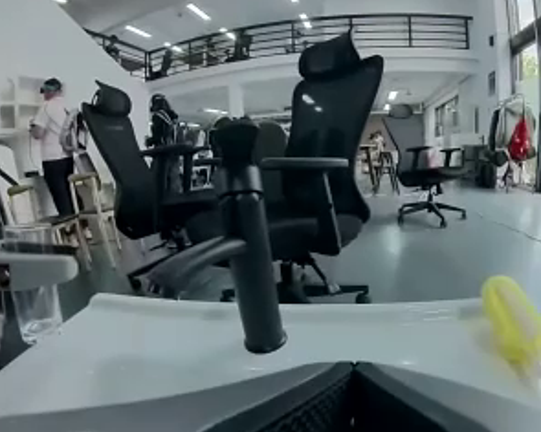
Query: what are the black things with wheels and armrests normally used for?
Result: sitting at a desk
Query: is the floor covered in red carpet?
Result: no, it isn't
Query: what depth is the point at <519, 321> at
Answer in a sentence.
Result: Relative to the camera, the point at <519, 321> sits at a depth of 0.16m.
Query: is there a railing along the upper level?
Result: yes, a dark railing runs along the upper level.
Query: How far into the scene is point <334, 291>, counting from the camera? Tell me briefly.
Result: Point <334, 291> has a depth from the camera of 0.94m.
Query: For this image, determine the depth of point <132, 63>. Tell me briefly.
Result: The estimated depth of point <132, 63> from the camera is 6.28m.
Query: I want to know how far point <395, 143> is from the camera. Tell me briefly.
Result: Along the camera's viewing axis, point <395, 143> is 2.21m out.
